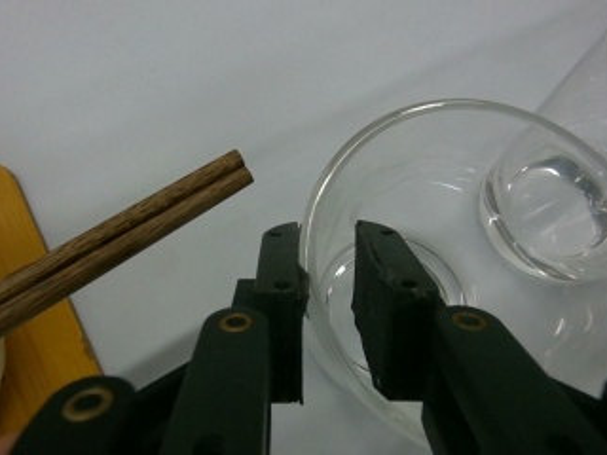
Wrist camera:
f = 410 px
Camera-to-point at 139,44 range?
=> 19.8 cm
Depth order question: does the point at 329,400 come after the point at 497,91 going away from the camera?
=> no
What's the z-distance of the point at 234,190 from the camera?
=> 9.6 cm
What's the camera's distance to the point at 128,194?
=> 17.1 cm
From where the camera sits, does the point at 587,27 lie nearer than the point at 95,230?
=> no
